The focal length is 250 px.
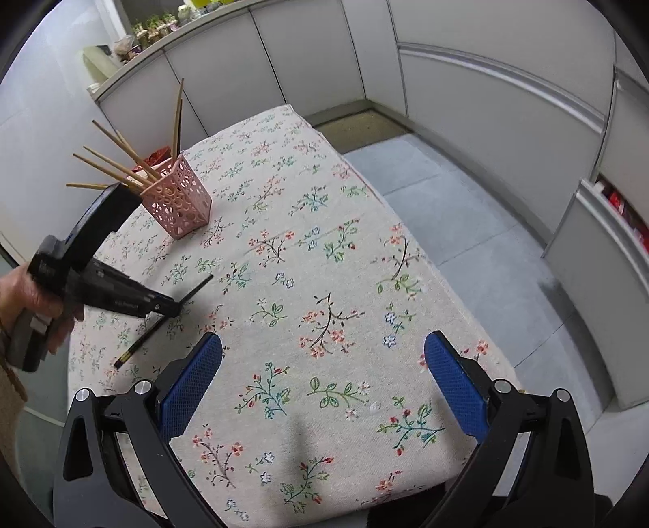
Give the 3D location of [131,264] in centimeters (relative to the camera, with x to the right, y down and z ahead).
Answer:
(-33.9, -0.3, 34.3)

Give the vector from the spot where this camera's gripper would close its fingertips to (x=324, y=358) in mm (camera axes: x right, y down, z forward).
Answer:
(-2, 33, 50)

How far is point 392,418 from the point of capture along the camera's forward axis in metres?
0.139

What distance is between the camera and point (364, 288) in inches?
8.04

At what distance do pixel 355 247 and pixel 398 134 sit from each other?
0.912m

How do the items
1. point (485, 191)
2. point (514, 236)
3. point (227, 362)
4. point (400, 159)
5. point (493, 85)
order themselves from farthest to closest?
point (400, 159) → point (485, 191) → point (514, 236) → point (493, 85) → point (227, 362)

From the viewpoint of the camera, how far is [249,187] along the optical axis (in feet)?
1.175

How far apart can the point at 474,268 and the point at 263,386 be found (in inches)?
20.92

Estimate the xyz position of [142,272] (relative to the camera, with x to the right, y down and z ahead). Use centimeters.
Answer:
(-28.6, 1.1, 31.7)

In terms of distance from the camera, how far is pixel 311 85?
37.26 inches

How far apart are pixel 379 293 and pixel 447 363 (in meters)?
0.111

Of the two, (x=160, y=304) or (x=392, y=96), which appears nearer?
(x=160, y=304)

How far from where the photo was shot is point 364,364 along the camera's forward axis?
168 millimetres

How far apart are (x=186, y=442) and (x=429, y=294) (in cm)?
24.8

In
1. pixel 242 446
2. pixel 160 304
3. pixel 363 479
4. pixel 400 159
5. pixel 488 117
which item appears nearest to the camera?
pixel 363 479

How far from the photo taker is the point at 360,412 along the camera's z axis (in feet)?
0.486

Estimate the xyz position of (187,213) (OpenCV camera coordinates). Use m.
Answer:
(-0.194, -0.074, 0.310)

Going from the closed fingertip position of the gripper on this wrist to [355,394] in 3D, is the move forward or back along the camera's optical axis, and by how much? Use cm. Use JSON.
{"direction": "forward", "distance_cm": 2.8}

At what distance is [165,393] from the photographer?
6.3cm

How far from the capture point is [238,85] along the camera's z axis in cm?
84.4

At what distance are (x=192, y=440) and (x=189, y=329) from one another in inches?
4.55

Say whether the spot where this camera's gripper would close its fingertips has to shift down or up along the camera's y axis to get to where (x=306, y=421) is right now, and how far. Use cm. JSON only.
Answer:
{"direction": "down", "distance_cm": 7.4}

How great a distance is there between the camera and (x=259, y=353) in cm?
19.5

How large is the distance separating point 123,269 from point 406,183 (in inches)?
30.60

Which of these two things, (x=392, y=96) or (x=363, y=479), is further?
(x=392, y=96)

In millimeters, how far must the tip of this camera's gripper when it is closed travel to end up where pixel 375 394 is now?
66

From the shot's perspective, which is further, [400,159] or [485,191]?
[400,159]
